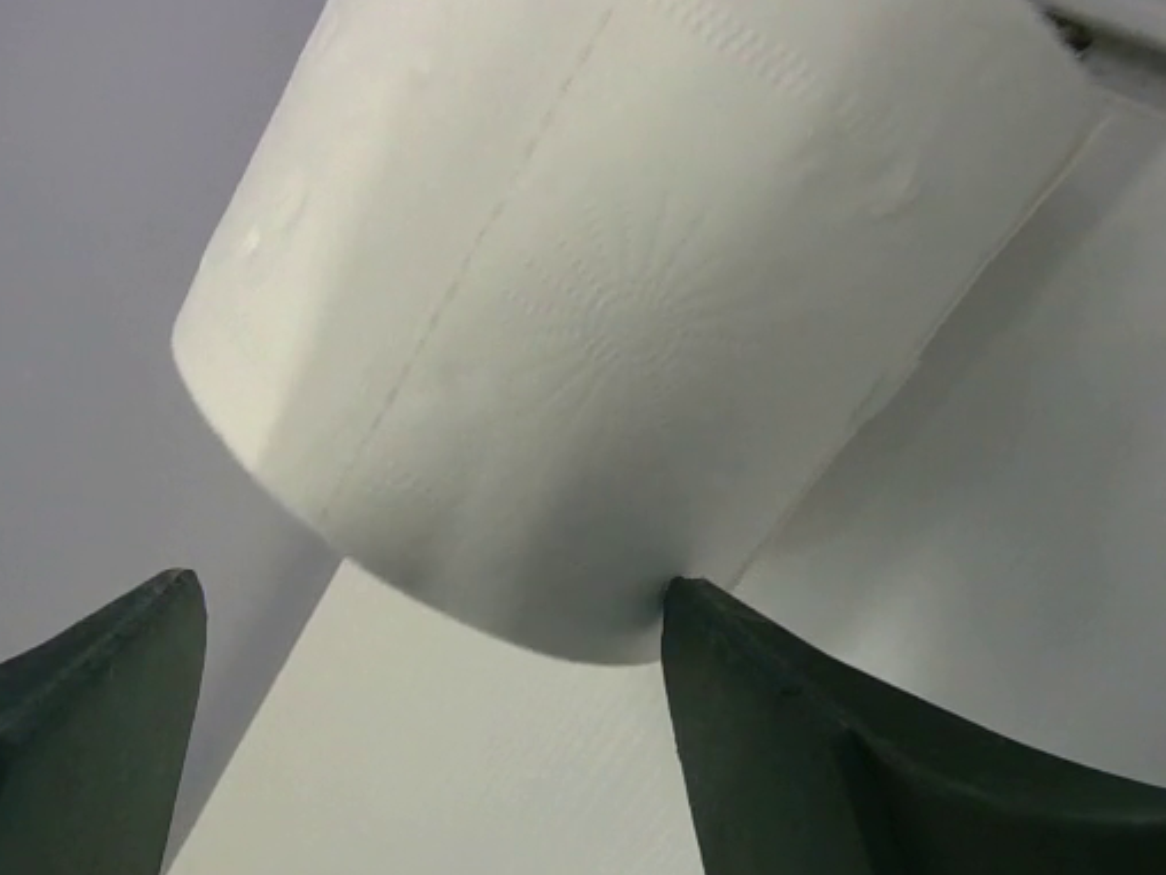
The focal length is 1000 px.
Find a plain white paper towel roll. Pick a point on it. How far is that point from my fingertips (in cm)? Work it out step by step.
Where the fingertips would meet: pixel (431, 591), depth: about 14.9 cm
Plain white paper towel roll: pixel (664, 150), depth: about 11.2 cm
Forward = object depth - fingertip depth = 11.2 - 14.9 = -3.7 cm
Right of the fingertips: about 2.7 cm
Down from the fingertips: about -5.4 cm
Straight-line distance = sqrt(forward^2 + right^2 + down^2) = sqrt((-3.7)^2 + 2.7^2 + (-5.4)^2) = 7.1 cm
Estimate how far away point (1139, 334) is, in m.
0.161
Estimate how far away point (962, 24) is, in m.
0.107
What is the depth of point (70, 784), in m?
0.095
